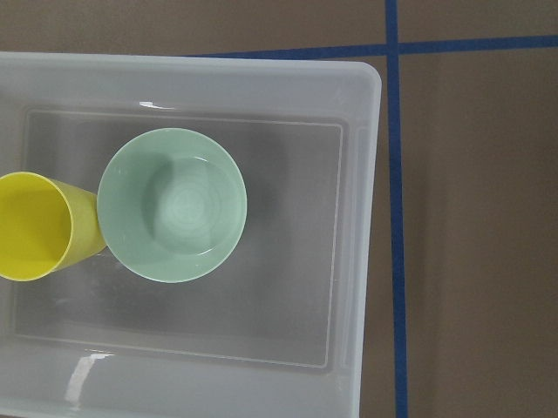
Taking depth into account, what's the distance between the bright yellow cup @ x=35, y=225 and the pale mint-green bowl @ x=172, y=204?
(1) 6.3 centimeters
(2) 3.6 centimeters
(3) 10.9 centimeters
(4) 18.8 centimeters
(3) 10.9 centimeters
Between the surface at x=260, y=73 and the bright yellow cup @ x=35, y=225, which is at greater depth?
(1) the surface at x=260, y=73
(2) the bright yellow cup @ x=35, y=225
(2) the bright yellow cup @ x=35, y=225
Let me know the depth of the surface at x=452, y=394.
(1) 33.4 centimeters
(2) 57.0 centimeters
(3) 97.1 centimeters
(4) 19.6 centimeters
(1) 33.4 centimeters
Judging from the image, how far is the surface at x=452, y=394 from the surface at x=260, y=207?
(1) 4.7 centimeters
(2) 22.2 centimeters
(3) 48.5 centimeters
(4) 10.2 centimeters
(2) 22.2 centimeters
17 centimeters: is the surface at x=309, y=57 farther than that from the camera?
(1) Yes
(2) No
(1) Yes
